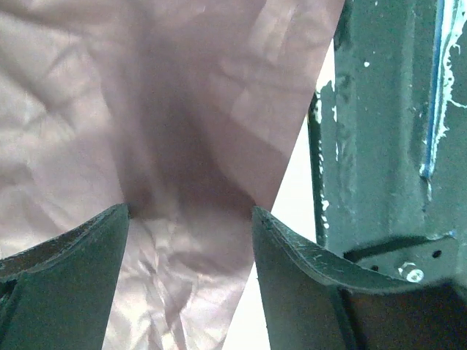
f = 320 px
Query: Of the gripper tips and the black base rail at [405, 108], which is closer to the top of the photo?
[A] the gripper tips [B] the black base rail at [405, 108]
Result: [B]
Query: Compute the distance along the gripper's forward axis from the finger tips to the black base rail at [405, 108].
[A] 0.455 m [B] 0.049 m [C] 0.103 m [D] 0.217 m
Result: [B]
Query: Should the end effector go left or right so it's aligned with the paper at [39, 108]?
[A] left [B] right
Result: [A]
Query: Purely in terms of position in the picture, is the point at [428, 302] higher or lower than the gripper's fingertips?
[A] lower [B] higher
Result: [A]
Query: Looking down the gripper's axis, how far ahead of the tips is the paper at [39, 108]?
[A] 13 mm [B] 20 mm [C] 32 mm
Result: [C]
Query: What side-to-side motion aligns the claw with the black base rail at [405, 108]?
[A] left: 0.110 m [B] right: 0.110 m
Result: [B]
